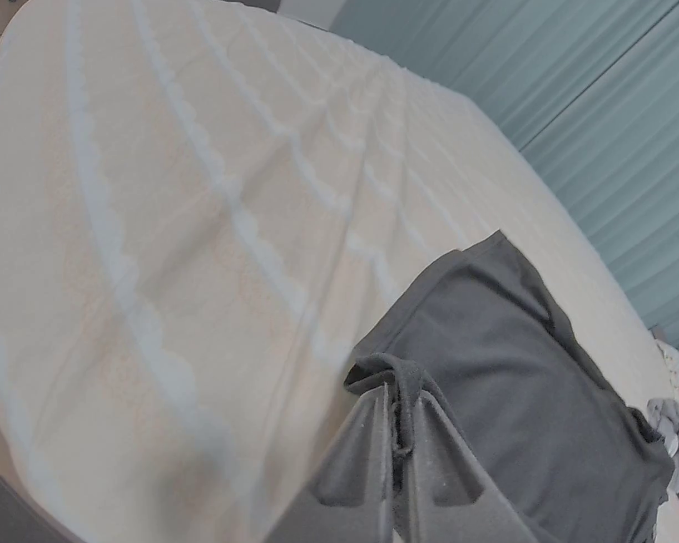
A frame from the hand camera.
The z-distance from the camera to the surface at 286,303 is 6.4 inches.
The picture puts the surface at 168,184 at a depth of 6.4 inches.
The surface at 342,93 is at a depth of 13.4 inches.
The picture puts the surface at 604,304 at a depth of 21.3 inches.
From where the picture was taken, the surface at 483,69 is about 46.7 inches away.
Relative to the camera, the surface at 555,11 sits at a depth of 31.9 inches.
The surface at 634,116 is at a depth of 30.4 inches.
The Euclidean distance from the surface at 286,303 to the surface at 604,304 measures 31.3 inches.
